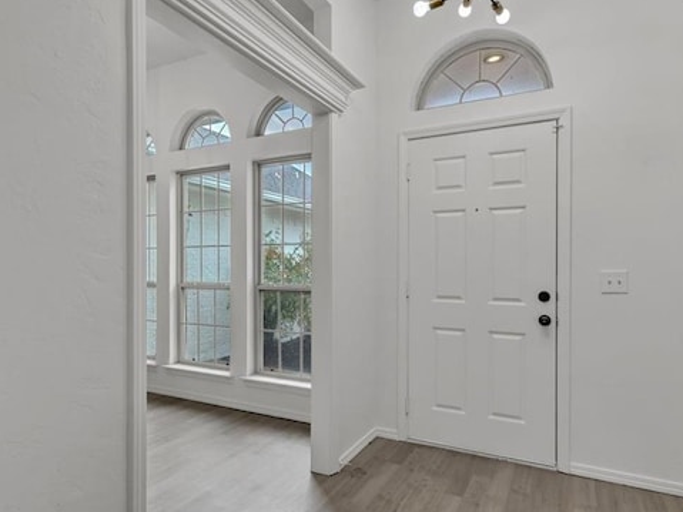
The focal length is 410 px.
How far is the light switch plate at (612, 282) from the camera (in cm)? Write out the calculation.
Endpoints: (600, 281), (628, 281)
Physical size: about 16.5 cm
Apparent size = 628 - 600 = 28 px
Depth = focal length * physical size / apparent size = 410 * 16.5 / 28 = 241.6 cm
